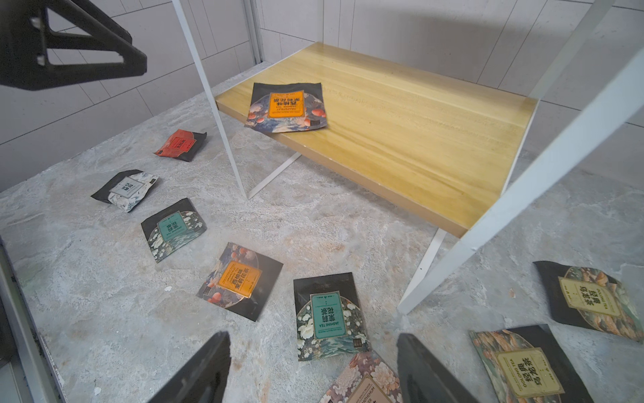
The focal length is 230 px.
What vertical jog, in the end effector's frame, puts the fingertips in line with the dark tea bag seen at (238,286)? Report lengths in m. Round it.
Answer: It's 0.13 metres down.
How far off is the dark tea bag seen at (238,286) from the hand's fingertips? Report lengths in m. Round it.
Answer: It measures 0.23 metres.
